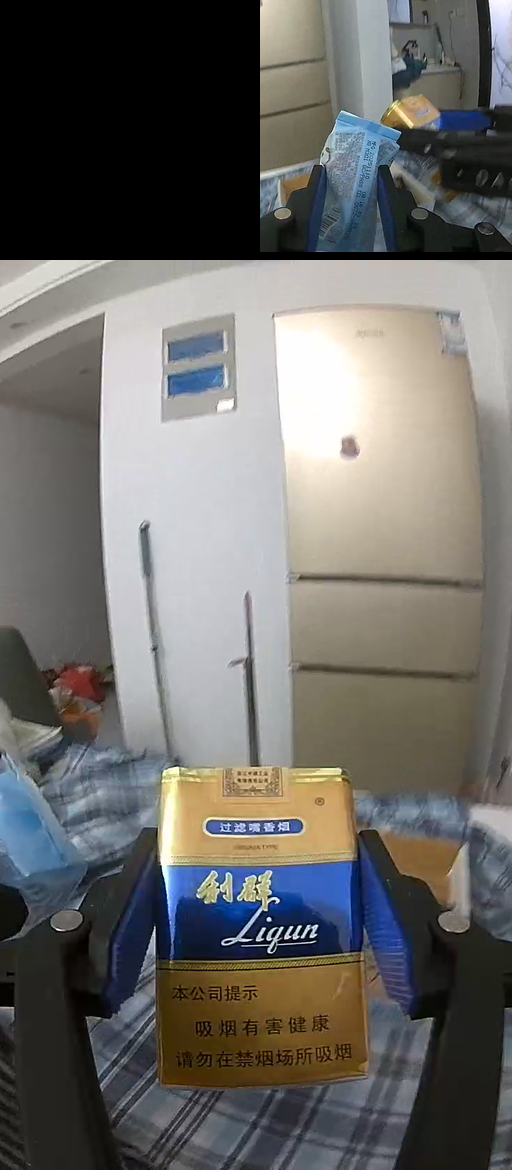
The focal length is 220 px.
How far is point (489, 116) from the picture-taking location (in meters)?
0.17

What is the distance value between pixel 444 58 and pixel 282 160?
68.44 inches

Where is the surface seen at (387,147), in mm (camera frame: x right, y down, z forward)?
(1, 12, 123)

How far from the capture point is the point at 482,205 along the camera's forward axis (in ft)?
1.20

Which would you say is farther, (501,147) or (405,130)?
(405,130)

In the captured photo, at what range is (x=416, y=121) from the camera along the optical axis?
16.9cm

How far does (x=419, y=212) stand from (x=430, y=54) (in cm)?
236.1

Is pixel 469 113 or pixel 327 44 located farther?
pixel 327 44

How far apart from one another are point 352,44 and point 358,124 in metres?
1.42

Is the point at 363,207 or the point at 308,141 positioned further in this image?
the point at 308,141

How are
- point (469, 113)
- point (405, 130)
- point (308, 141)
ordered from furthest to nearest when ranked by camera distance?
point (308, 141) > point (469, 113) > point (405, 130)

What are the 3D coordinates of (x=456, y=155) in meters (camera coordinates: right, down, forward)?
(0.034, 0.014, 0.102)

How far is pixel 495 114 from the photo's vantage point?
0.17 metres

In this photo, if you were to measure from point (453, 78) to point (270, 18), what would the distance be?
1.52 m

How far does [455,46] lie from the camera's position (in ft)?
6.97

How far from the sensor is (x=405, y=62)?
159.5cm

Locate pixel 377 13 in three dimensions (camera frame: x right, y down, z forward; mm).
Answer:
(-38, -744, 1345)

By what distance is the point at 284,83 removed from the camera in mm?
1061

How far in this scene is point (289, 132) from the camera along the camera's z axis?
3.763 feet

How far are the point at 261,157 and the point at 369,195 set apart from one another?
1.19 meters

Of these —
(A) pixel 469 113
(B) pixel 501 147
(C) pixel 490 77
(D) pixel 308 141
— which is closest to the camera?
(B) pixel 501 147

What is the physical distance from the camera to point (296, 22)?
1.00 m

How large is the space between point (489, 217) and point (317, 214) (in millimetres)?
363
